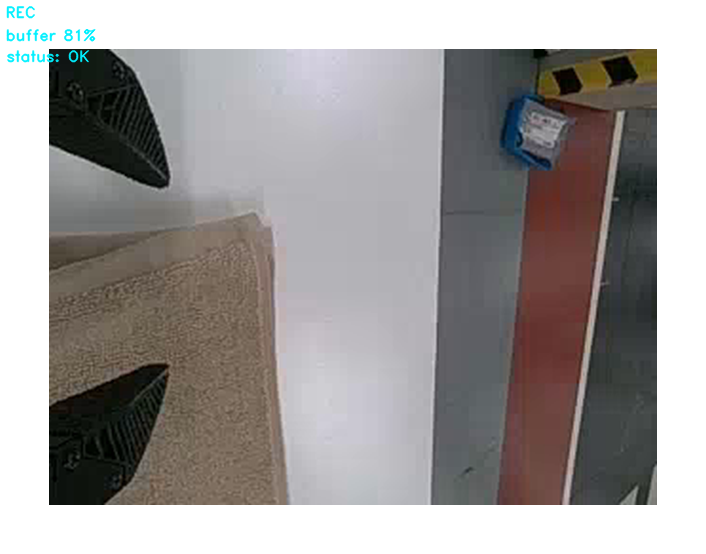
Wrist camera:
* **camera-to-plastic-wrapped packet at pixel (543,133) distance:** 1.69 m
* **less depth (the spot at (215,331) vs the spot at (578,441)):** The spot at (215,331)
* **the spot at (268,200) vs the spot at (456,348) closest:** The spot at (268,200)
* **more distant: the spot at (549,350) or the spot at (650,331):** The spot at (650,331)
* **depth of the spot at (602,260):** 2.57 m
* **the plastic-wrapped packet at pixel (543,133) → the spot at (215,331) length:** 1.80 m
